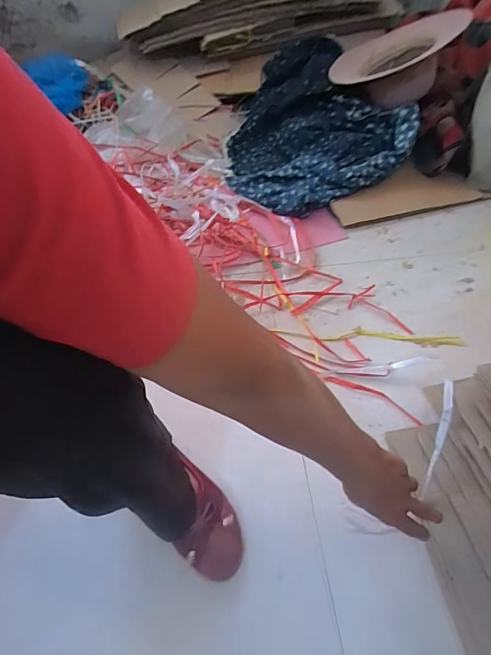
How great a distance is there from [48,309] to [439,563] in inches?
22.03

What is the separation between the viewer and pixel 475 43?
1000mm

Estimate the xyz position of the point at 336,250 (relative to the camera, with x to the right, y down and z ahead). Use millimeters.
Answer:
(204, -172, 855)

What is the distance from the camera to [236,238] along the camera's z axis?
85.4 cm

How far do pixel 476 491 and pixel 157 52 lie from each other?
1.298 meters

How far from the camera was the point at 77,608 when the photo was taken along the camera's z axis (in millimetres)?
506

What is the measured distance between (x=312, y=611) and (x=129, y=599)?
24.4cm

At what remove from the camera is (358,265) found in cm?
82.6

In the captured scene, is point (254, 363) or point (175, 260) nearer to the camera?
point (175, 260)

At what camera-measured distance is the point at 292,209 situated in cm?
88.8

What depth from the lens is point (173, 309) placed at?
0.193 m

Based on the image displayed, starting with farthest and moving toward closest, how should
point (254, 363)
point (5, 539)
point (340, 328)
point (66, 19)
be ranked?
point (66, 19)
point (340, 328)
point (5, 539)
point (254, 363)

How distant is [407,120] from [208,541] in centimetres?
98.1

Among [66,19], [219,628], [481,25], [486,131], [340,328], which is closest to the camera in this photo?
[219,628]

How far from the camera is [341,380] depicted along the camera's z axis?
662mm

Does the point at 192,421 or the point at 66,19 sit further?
the point at 66,19

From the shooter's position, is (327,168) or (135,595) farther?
(327,168)

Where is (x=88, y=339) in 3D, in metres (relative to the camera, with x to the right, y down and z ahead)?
(-0.074, 0.006, 0.181)

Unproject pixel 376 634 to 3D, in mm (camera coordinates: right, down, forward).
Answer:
(158, 372, 462)

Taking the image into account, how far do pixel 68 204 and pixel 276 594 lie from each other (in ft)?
1.773

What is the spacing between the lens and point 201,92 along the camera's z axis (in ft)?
3.752

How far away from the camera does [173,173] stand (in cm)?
97.8

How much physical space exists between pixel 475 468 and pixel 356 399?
19.5cm
